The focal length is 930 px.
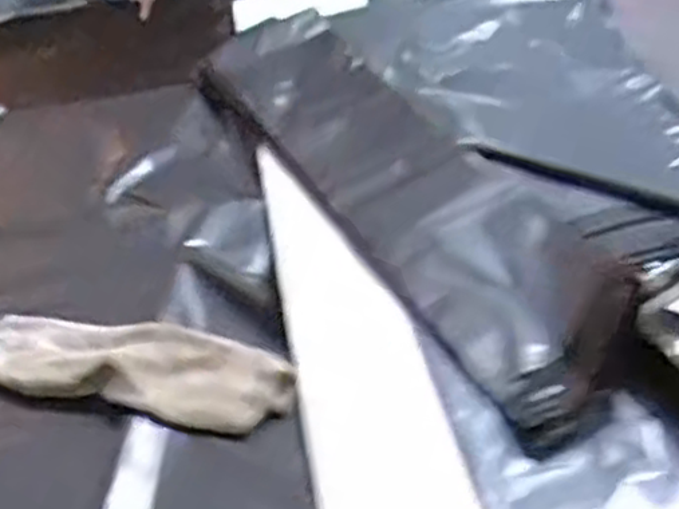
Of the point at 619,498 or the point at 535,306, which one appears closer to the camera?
the point at 619,498

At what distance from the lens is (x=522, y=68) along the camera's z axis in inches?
46.45

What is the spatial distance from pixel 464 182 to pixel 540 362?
10.76 inches

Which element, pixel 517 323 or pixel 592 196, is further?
pixel 592 196

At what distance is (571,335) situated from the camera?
2.723 feet

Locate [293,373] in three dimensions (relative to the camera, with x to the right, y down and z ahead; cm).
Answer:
(-4.2, 11.1, 87.9)

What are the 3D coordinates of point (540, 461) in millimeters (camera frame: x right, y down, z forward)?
(165, 170, 756)

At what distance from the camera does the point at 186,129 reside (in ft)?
4.091

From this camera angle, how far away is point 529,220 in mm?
971

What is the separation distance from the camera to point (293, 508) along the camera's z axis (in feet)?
2.666

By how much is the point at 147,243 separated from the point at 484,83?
1.520 ft

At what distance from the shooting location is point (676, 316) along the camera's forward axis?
0.797 metres

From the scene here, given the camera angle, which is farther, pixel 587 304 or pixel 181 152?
pixel 181 152

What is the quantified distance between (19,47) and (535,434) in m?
1.371

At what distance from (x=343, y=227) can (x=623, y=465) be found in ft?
1.327

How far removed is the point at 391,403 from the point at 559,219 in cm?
28.2

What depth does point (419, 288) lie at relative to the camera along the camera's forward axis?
92.2 cm

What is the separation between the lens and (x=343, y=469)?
0.792 m

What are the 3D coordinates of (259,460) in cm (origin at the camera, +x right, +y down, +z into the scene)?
(-7.2, 18.6, 85.3)

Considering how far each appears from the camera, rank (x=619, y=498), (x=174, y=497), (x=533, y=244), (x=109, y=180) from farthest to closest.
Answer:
(x=109, y=180) > (x=533, y=244) > (x=174, y=497) > (x=619, y=498)

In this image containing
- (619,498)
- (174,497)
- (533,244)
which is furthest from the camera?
(533,244)

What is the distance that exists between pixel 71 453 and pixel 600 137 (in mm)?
634

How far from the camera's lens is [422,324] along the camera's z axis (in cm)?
88.2
